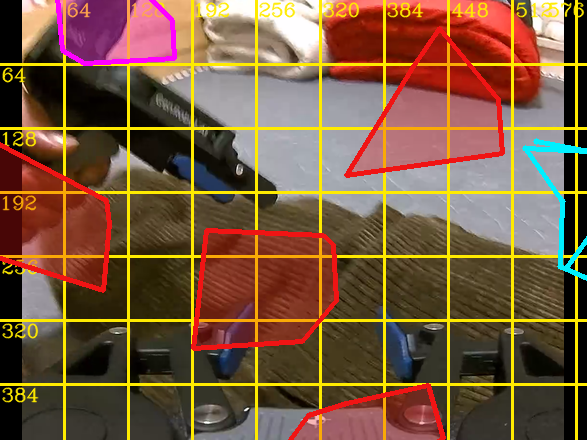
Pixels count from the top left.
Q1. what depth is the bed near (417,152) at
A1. ~0.514m

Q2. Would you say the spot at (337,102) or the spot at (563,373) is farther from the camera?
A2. the spot at (337,102)

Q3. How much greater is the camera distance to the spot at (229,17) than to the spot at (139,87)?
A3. ~0.955m

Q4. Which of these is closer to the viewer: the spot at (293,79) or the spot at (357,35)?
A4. the spot at (357,35)

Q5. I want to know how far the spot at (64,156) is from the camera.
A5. ~0.175m

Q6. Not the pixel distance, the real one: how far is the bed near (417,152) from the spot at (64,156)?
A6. ~0.467m

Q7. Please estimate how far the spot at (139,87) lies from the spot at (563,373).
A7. ~0.226m

